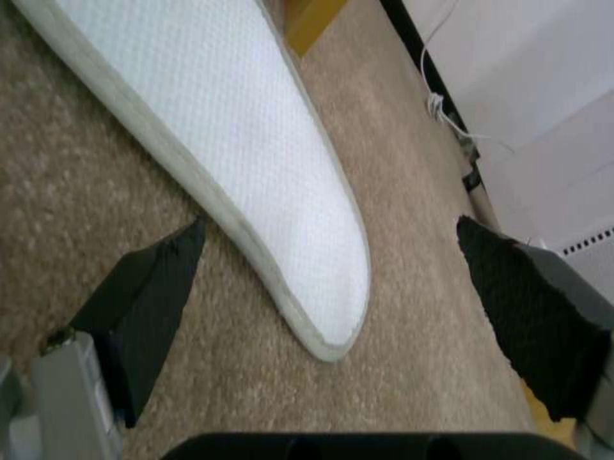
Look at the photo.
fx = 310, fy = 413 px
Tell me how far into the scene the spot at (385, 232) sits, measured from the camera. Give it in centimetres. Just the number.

33.8

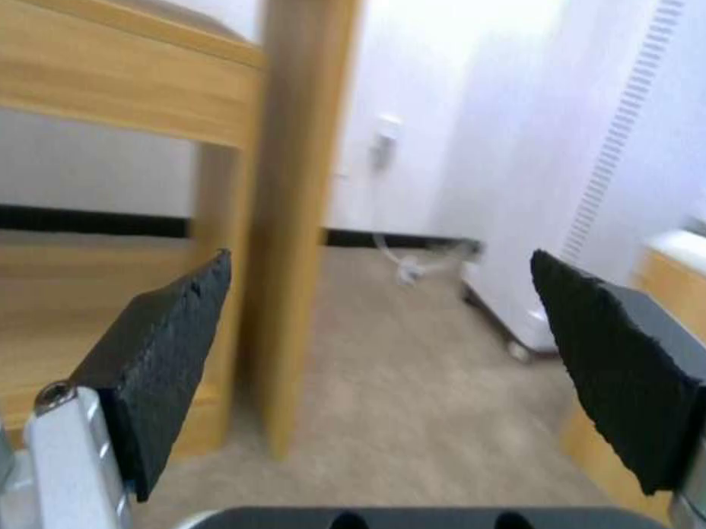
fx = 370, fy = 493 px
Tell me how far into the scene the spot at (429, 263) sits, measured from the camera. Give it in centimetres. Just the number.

149.6

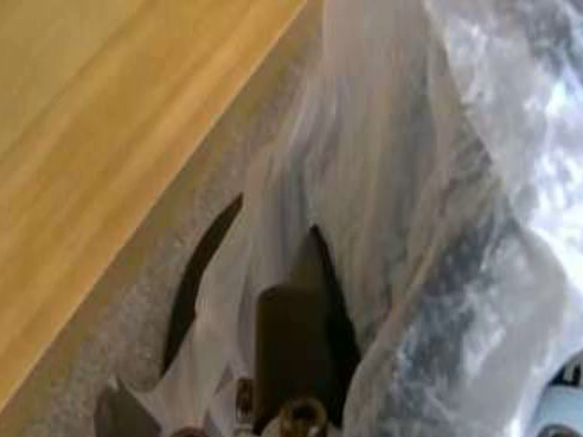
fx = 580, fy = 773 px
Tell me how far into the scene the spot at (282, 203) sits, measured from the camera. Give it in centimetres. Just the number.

14.9

